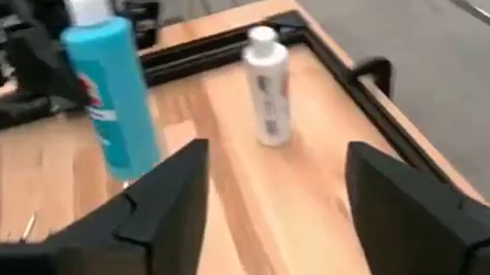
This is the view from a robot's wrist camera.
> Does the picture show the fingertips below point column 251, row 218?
No
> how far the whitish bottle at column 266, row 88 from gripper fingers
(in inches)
About 15.8 inches
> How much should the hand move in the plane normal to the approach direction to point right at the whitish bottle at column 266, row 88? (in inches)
0.8 inches to the right; 5.0 inches down
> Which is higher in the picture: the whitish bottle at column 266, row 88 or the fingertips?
The whitish bottle at column 266, row 88
